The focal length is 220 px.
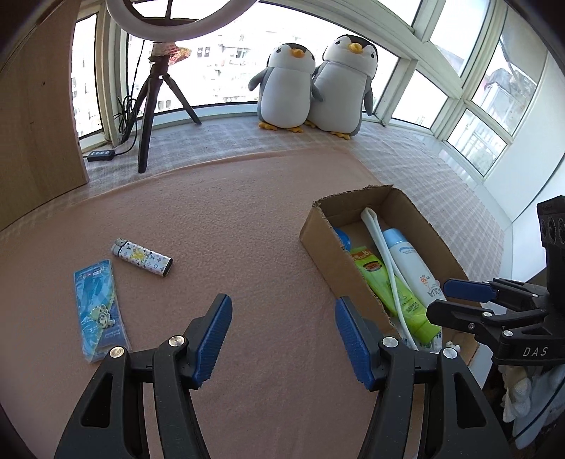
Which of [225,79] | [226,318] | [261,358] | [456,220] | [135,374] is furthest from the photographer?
[456,220]

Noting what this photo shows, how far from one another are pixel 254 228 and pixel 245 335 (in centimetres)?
13.1

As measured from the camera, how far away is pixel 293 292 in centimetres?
23.2

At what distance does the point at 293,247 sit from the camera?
268 mm

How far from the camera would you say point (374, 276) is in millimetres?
232

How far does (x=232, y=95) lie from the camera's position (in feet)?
1.43

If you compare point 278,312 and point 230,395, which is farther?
point 278,312

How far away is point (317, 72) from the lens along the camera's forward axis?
0.42 m

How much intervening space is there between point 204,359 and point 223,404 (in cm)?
12.9

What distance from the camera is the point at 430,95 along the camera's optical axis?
2.539 feet

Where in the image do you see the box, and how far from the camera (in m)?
(319,243), 0.236 m

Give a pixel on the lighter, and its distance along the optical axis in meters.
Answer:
(142, 256), 0.201 meters

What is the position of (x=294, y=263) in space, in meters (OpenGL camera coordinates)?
(0.013, -0.026, -0.254)

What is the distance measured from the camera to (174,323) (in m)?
0.18

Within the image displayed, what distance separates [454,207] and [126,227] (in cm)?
75.1

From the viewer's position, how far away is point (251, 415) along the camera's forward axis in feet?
0.48

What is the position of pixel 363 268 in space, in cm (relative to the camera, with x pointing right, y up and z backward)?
(9.4, -3.2, -24.3)

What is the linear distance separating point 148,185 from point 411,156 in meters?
0.74

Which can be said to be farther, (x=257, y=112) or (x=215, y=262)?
(x=257, y=112)
